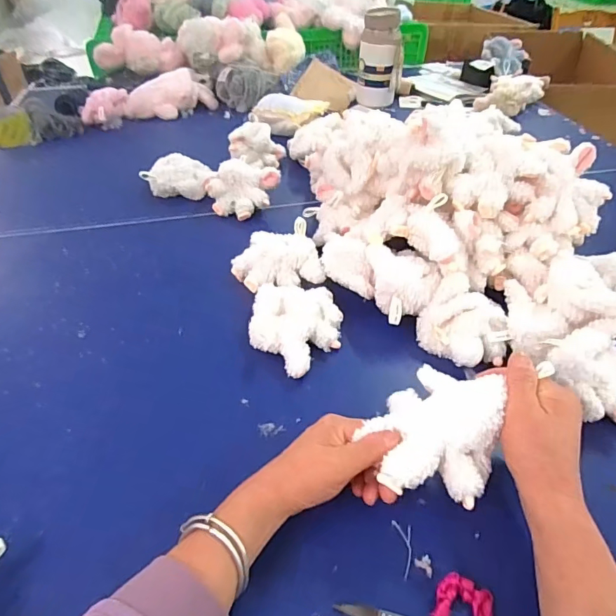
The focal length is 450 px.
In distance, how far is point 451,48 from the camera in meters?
1.789

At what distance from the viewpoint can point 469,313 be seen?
0.531 m

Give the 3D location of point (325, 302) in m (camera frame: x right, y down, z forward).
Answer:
(0.022, -0.008, 0.571)

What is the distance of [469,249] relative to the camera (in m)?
0.580

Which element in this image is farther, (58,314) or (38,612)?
(58,314)

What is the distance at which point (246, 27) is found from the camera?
1121mm

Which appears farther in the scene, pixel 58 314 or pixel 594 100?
pixel 594 100

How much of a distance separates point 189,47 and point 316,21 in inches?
15.76

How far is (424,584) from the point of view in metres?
0.371

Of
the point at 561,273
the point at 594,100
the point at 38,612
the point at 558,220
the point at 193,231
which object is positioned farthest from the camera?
the point at 594,100

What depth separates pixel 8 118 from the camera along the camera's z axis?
956 millimetres

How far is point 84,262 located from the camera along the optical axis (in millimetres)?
683

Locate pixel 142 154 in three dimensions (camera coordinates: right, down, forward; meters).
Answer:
(-0.353, -0.328, 0.953)

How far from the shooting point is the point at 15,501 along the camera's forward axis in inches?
16.20

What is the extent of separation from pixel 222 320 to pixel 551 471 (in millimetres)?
393

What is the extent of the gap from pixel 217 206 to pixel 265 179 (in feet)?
0.313

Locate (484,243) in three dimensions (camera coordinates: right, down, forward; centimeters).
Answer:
(22.5, -8.3, 57.1)

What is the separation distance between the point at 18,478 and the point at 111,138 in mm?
826

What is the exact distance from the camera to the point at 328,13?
4.103 feet

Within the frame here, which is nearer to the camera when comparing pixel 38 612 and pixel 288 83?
pixel 38 612

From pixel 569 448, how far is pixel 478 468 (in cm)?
7.1

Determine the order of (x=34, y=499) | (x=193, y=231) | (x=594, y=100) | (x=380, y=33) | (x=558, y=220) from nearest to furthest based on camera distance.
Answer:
(x=34, y=499)
(x=558, y=220)
(x=193, y=231)
(x=380, y=33)
(x=594, y=100)

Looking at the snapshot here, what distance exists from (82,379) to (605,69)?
6.128ft
